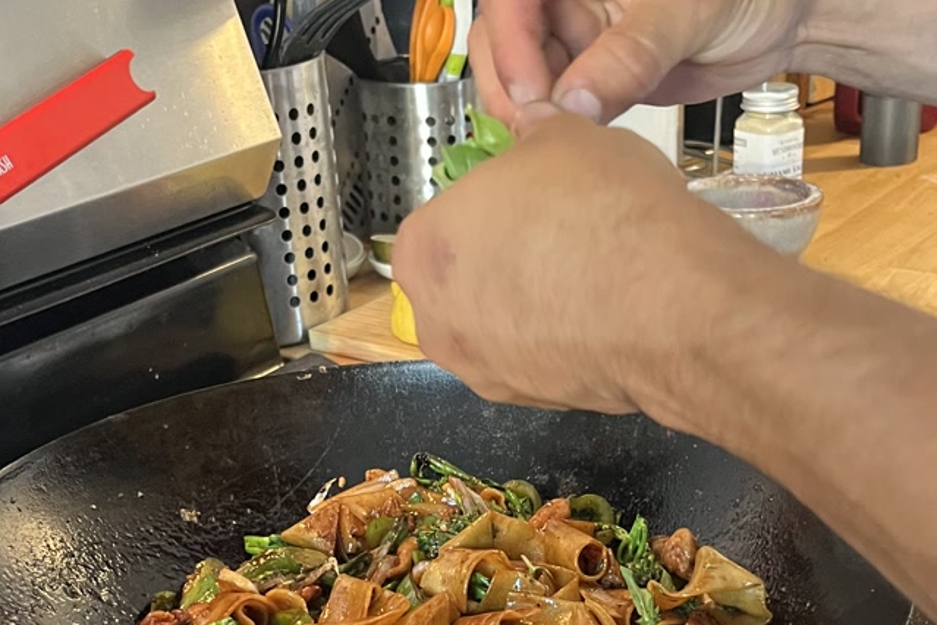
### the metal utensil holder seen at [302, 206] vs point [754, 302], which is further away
The metal utensil holder seen at [302, 206].

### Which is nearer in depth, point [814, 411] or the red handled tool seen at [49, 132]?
Point [814, 411], it seems.

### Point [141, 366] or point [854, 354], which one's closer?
It looks like point [854, 354] is nearer.

